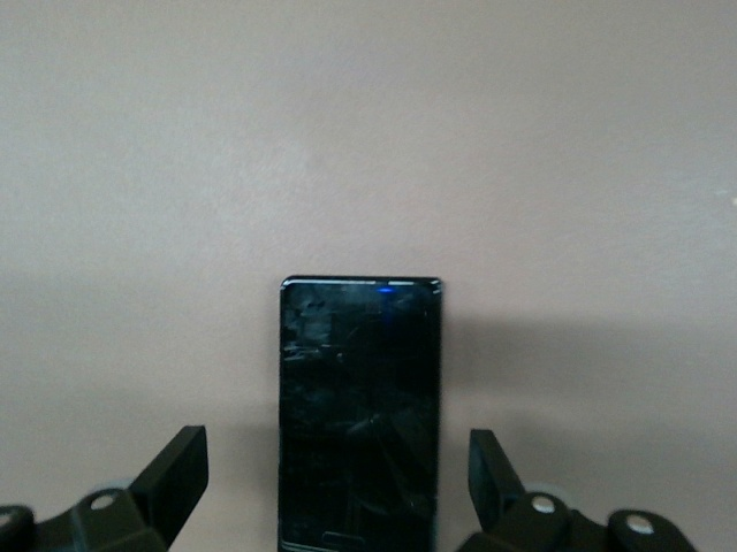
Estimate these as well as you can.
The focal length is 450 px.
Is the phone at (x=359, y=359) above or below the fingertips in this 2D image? Above.
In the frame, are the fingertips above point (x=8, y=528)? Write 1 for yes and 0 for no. 1.
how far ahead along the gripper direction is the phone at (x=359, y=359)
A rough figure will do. Roughly 4 cm.
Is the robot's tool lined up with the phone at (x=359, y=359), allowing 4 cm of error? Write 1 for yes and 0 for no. 1
